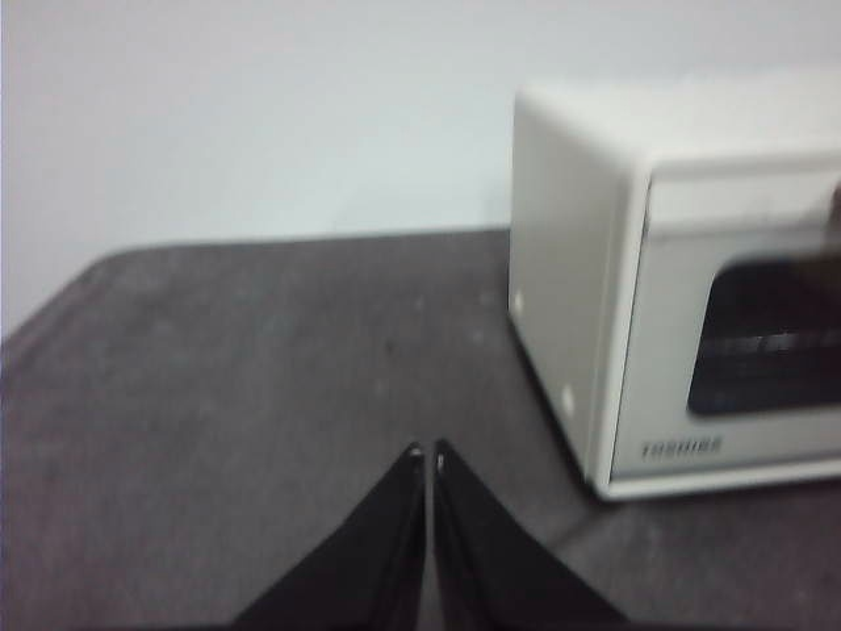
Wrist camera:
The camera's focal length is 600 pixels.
(1) Along the approach direction, how far is the oven at (670, 283) past the fingertips?
Solution: about 12.4cm
(2) Is the gripper's aim off the oven at (670, 283) by no more than 5cm?
Solution: no
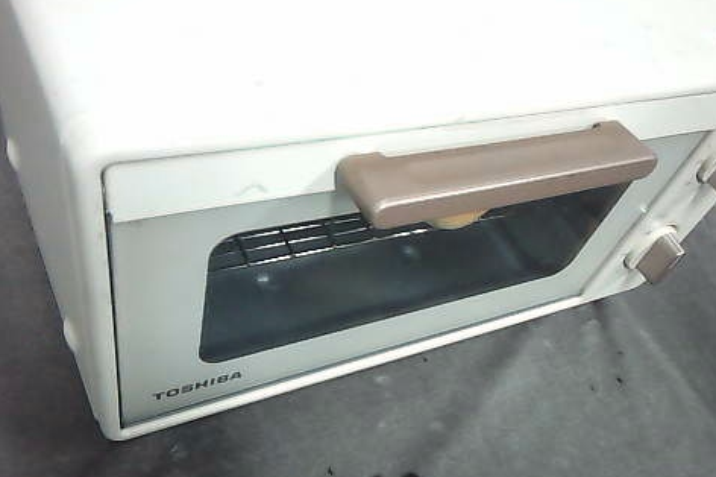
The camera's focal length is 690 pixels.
(3) Along the approach direction, how far is the oven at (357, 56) past the fingertips?
Solution: about 14.5cm
(4) Is the gripper's aim off the oven by no more than 4.3cm?
Solution: no
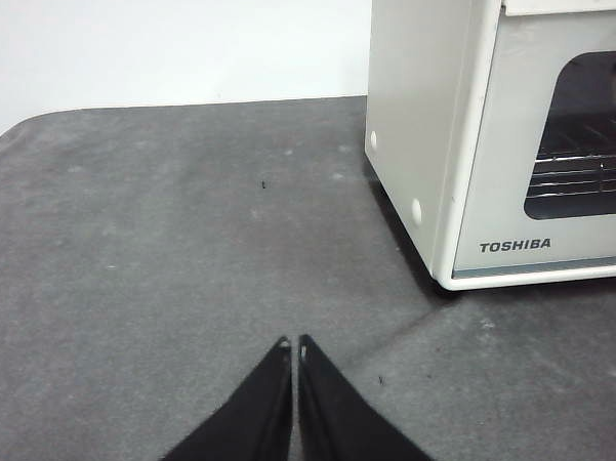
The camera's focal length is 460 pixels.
(5) Along the approach direction, how far is the oven at (421, 126) past the fingertips?
Solution: about 16.9cm
